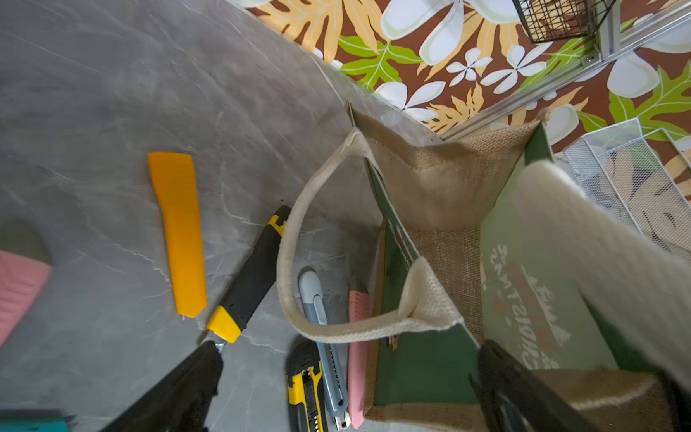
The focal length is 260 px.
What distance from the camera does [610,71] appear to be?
0.574 meters

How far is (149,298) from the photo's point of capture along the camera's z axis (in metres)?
0.215

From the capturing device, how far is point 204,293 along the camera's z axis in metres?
0.237

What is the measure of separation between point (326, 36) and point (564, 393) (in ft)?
1.745

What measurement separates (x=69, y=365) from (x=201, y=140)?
19.9 cm

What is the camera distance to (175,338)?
0.219m

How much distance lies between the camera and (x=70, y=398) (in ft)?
0.570

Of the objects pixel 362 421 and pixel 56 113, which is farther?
pixel 362 421

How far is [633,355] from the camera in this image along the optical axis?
0.138 m

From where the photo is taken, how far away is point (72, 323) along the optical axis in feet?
0.599

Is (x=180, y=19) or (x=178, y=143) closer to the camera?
(x=178, y=143)

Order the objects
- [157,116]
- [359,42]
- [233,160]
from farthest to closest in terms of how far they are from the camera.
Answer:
[359,42] > [233,160] > [157,116]

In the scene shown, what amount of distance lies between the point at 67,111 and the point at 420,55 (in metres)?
0.549

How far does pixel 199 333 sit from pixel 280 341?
8.2cm

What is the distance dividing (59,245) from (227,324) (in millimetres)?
131

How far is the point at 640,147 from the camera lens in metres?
0.523

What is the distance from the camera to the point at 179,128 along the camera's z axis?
0.872ft

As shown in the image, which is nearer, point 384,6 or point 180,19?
point 180,19

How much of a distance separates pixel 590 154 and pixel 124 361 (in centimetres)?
70.4

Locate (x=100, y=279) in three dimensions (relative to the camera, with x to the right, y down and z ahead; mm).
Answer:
(-184, 45, 198)

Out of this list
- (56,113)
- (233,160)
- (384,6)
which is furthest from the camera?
(384,6)

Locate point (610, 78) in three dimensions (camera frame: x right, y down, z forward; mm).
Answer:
(597, -289, 572)

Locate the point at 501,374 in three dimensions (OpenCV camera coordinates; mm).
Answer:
(49, 46, 82)
